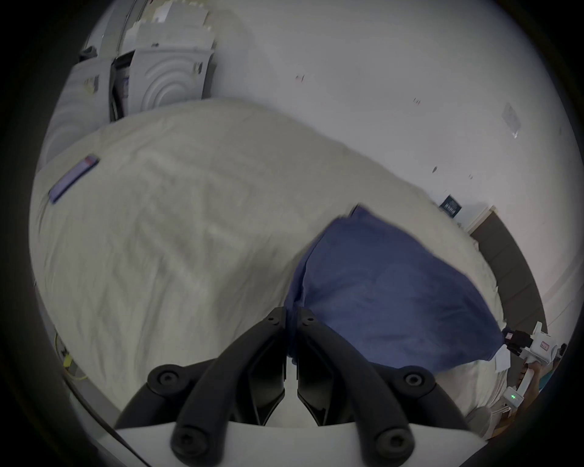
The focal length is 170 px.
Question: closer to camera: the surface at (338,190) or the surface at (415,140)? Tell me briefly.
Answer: Pretty sure it's the surface at (338,190).

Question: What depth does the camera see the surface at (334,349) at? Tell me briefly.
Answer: I'd estimate 0.063 m.

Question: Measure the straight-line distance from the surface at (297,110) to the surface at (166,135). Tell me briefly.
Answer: roughly 0.803 m

